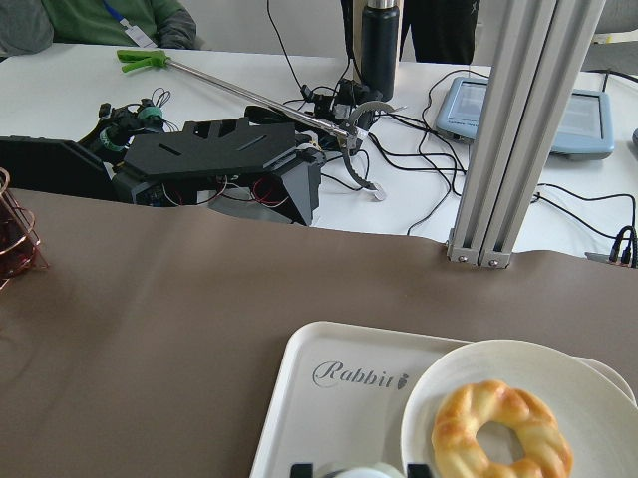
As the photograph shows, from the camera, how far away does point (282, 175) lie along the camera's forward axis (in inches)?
24.32

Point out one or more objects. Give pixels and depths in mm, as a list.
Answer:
- tray [329, 397]: 414 mm

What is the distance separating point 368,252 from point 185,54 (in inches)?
36.22

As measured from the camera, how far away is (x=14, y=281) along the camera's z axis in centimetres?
52.9

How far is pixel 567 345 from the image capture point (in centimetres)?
44.0

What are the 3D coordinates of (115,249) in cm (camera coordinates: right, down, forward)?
(-24.8, 1.4, 55.7)

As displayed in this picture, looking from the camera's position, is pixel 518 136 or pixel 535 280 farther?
pixel 535 280

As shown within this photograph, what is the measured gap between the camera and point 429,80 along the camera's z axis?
1040 millimetres

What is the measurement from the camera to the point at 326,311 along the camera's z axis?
1.581ft

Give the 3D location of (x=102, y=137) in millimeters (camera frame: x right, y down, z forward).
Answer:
(-358, -164, 757)

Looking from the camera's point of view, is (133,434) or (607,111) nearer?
(133,434)

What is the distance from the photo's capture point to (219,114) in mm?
974

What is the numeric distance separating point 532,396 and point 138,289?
40.7 centimetres

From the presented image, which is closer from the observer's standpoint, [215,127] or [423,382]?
[423,382]

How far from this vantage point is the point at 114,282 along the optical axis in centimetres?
52.1

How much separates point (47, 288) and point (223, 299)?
0.672ft

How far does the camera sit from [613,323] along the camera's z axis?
1.493ft

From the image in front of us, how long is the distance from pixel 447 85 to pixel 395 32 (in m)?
0.198
